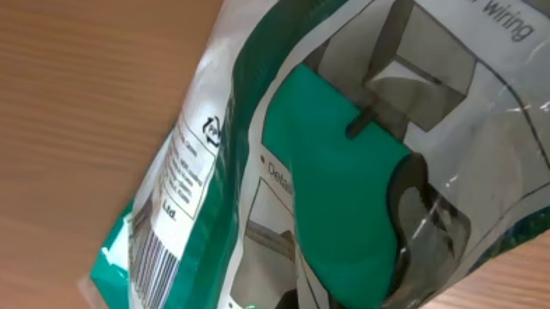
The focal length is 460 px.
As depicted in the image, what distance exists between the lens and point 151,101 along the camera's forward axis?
188mm

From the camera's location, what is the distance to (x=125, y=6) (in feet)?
0.597

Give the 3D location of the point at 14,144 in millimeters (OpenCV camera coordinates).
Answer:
(-114, -4, 211)

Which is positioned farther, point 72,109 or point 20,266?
point 20,266

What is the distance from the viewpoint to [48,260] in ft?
0.728

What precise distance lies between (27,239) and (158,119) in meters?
0.093

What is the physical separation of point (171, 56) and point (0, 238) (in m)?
0.127

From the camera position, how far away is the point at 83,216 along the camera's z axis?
0.690ft

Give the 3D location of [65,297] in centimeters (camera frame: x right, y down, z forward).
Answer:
(-9.9, 6.8, 22.4)

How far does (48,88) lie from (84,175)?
0.039 metres

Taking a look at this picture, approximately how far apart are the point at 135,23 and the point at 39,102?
0.189 ft

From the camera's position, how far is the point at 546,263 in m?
0.162

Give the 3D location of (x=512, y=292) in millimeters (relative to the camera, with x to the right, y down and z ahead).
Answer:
(92, 54, 168)

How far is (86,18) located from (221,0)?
5.8 centimetres

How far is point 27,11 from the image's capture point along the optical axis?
0.194 metres

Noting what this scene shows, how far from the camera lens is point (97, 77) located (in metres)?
0.192

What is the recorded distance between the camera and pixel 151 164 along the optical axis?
194 millimetres

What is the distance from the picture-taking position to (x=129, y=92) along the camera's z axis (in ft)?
0.624

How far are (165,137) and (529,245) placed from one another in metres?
0.147
